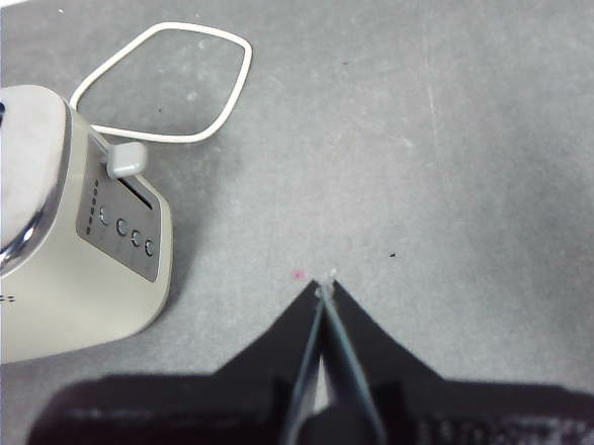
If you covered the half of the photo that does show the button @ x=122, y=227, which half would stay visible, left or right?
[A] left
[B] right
B
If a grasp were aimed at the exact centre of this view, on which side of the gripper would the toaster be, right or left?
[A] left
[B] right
A
